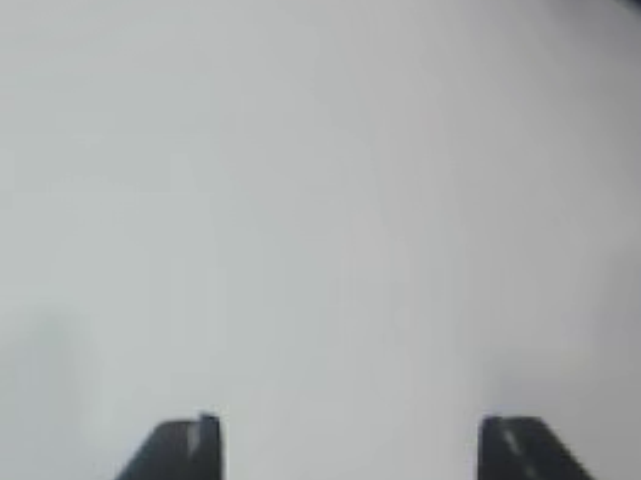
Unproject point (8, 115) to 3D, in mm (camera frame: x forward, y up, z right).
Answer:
(389, 40, -101)

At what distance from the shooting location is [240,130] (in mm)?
388

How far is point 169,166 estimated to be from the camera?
379 mm

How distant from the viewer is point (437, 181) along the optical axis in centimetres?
37.7

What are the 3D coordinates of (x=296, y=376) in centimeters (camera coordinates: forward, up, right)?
(33.6, -3.8, -0.7)

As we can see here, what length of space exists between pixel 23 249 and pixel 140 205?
0.122 ft

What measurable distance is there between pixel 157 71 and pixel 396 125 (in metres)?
0.083

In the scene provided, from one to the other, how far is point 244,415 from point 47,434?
0.173ft

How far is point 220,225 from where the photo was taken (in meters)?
0.366

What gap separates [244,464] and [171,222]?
0.271ft

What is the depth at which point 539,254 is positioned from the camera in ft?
1.188

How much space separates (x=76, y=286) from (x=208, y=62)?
0.098 meters

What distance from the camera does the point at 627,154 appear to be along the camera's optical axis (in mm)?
385

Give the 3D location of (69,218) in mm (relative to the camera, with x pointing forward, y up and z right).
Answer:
(366, 7, -77)

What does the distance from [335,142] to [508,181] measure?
0.057 meters

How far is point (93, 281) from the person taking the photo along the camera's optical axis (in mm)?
353

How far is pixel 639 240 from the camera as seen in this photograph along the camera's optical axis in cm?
36.6

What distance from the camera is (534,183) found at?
378 millimetres
